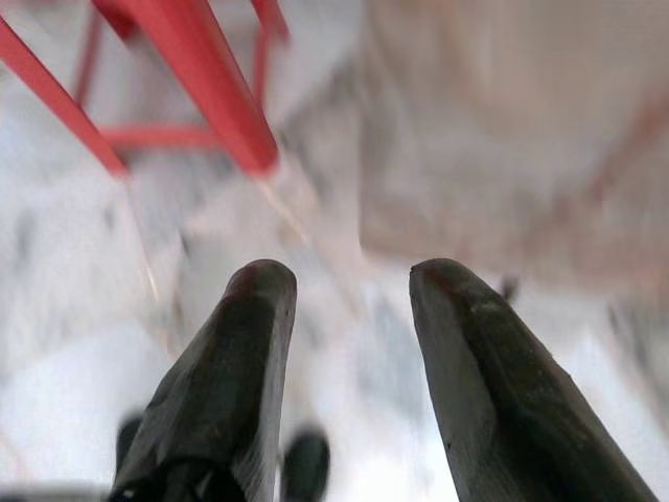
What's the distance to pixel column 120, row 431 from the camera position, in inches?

26.6 inches.

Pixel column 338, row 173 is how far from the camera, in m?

It's about 0.785 metres away.

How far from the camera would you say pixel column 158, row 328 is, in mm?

Maybe 724 millimetres.

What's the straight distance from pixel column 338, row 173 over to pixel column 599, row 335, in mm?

That's roughly 519 millimetres.

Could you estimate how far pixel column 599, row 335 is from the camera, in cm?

67.8 centimetres from the camera.

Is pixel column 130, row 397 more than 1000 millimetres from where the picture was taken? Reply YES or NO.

NO

